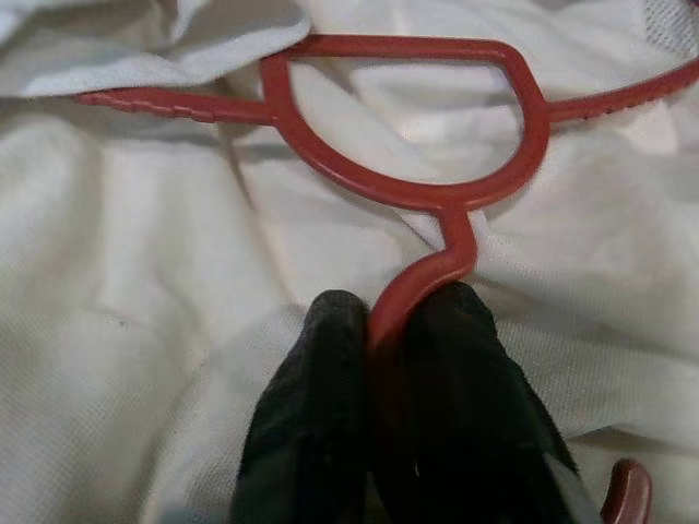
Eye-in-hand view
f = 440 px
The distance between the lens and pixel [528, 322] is 98 mm.
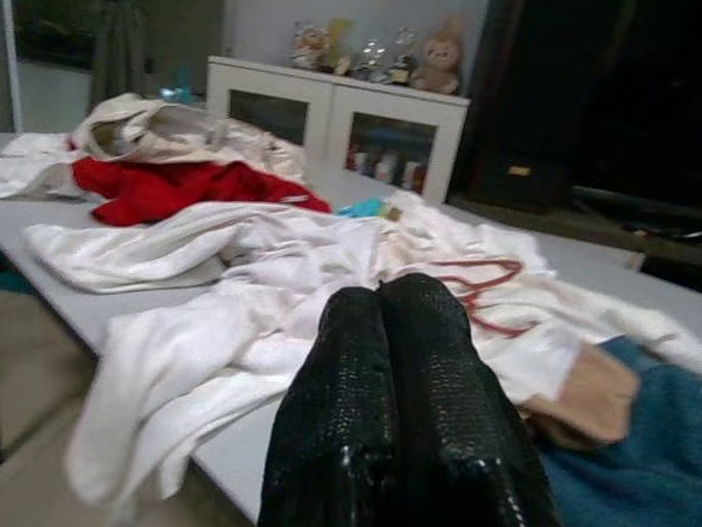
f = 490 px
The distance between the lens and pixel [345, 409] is 61 mm.
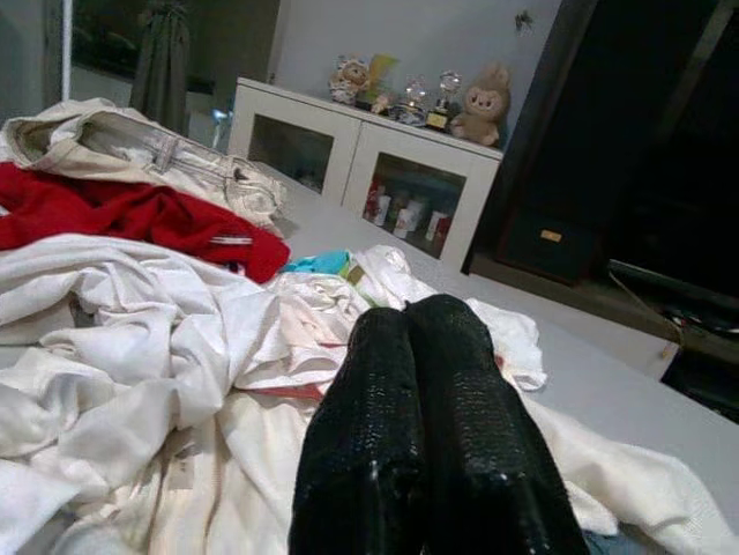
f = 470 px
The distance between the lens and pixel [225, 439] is 277 mm.
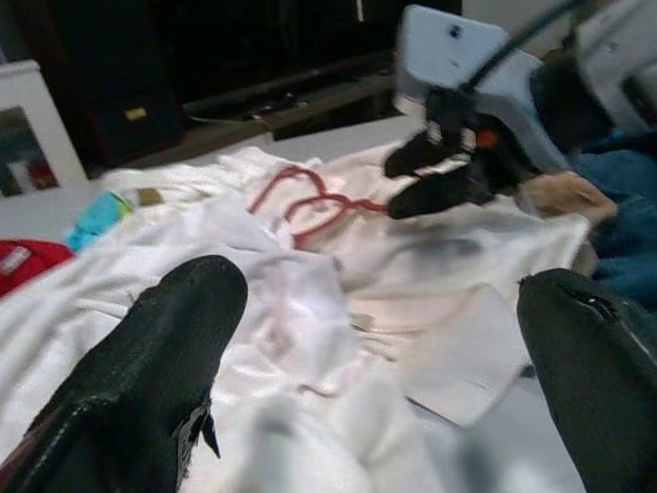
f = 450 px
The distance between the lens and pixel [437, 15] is 217 mm.
